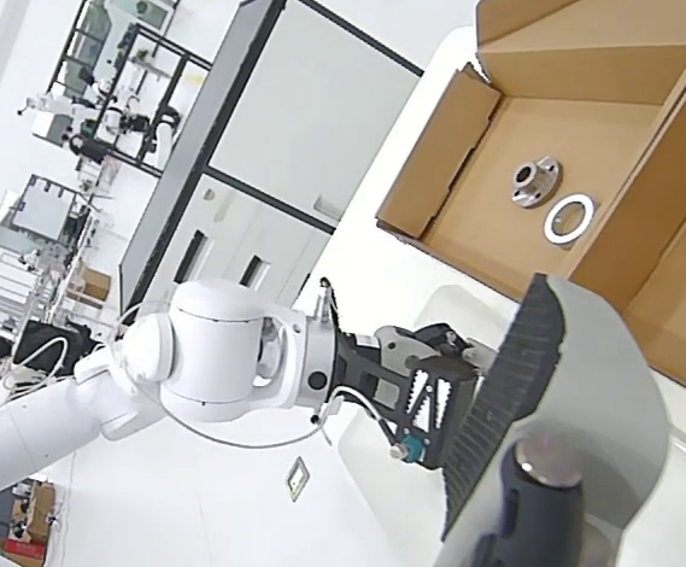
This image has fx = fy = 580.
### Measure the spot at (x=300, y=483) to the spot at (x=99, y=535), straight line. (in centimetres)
239.2 cm

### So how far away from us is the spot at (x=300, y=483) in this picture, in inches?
98.2 in

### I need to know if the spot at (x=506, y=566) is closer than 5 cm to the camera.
Nope

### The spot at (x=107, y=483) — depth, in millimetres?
4278 mm

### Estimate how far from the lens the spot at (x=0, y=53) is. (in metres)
5.064 m

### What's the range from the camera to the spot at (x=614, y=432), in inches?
3.4 in

